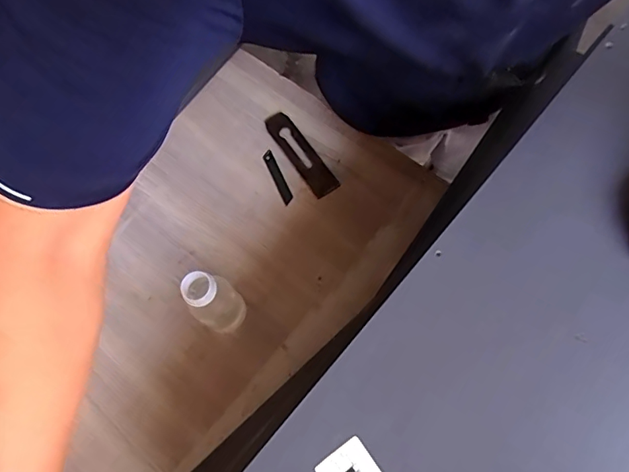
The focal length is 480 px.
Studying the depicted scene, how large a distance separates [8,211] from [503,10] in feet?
0.99

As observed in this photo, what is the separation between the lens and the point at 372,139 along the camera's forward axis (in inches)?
30.85

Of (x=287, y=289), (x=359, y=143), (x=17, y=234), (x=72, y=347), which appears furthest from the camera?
(x=359, y=143)

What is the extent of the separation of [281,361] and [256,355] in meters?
0.04

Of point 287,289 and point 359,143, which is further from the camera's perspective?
point 359,143

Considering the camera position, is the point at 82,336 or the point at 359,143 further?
the point at 359,143

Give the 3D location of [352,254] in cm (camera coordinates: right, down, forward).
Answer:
(5.6, 2.8, 71.0)

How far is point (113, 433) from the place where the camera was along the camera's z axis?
625 millimetres

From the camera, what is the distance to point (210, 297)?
0.55m

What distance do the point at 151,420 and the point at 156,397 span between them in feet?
0.10

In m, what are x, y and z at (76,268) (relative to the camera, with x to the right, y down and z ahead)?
(-0.143, 0.020, 0.288)

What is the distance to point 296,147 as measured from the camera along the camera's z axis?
0.77m

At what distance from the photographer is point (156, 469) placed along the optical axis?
0.62 meters

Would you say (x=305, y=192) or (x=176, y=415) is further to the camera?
(x=305, y=192)

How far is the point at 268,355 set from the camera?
66.3 cm

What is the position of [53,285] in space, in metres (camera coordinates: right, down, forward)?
(-0.151, 0.029, 0.277)

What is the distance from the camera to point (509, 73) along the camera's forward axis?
1.529 ft

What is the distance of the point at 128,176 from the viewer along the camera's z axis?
266 mm

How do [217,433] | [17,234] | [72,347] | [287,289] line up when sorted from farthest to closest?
[287,289], [217,433], [72,347], [17,234]

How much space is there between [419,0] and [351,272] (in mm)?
469

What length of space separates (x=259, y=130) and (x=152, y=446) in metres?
0.50

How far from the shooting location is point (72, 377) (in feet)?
1.02

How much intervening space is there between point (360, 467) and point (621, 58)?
1.514ft
